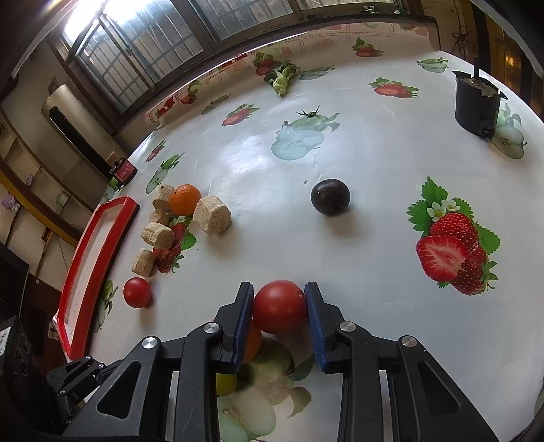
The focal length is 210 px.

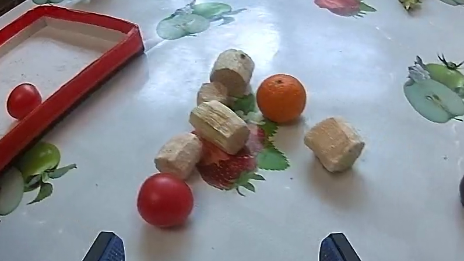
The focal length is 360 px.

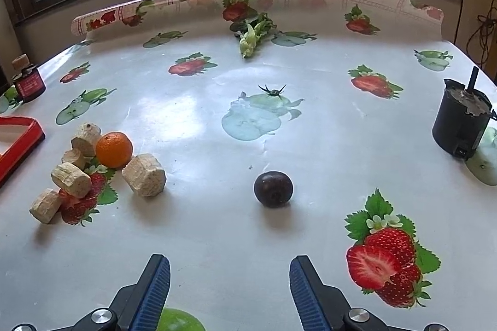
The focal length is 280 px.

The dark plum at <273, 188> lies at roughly 8 inches from the camera.
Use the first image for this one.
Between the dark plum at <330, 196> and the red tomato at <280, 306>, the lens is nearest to the red tomato.
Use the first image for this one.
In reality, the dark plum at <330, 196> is 1 inch wide.
